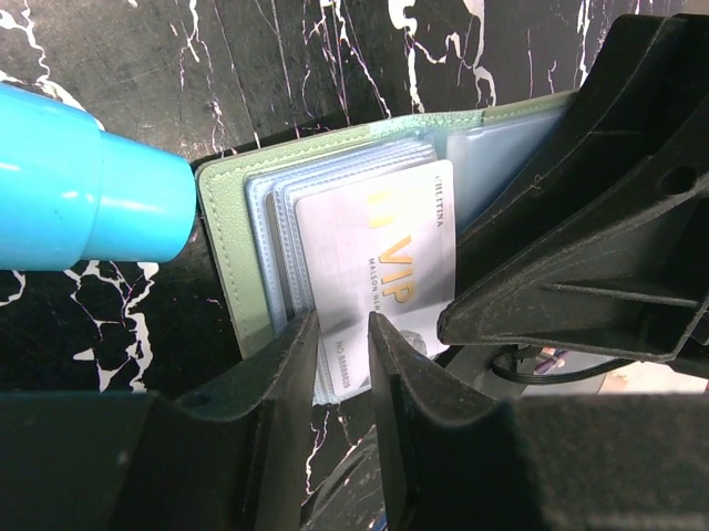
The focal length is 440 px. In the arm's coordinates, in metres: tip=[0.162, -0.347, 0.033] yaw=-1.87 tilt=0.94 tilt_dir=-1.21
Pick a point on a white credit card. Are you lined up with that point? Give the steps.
White credit card: pixel (382, 260)
Spot straight below the gripper: (340, 321)
Error right in the picture: about 0.010 m
Error up in the picture: about 0.022 m
Picture right, in the arm's axes = (cos(yaw), sin(yaw)) = (cos(-1.87), sin(-1.87)) = (-0.295, -0.956)
Picture up, in the arm's axes = (-sin(yaw), cos(yaw)) = (0.956, -0.295)
Move = error right * picture right + error up * picture up = 0.010 * (-0.295, -0.956) + 0.022 * (0.956, -0.295) = (0.018, -0.016) m
Goal = tip + move = (0.162, -0.347) + (0.018, -0.016) = (0.180, -0.363) m
Distance to move = sqrt(0.018^2 + (-0.016)^2) = 0.024 m
Lined up (within 0.02 m)? 0.024 >= 0.02, so no
